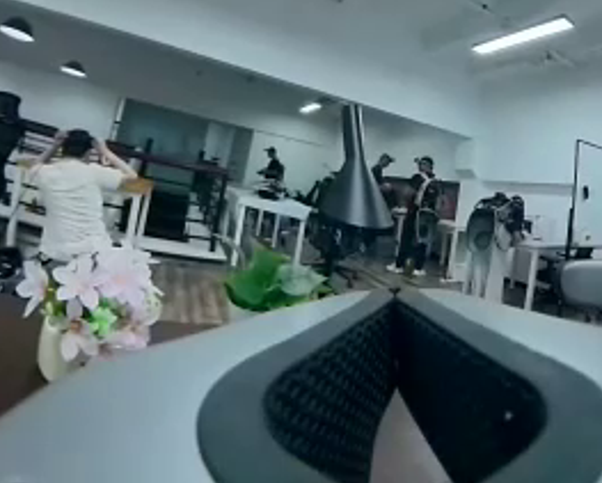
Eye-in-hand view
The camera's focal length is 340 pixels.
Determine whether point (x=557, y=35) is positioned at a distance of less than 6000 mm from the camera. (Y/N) Y.
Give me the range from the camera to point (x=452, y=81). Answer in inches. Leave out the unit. 171.4
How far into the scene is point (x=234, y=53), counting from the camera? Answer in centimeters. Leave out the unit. 347.2
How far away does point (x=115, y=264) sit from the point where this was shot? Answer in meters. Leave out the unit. 0.457
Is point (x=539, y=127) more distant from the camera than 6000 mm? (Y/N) N.
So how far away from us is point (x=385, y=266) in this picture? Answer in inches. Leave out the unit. 186.1
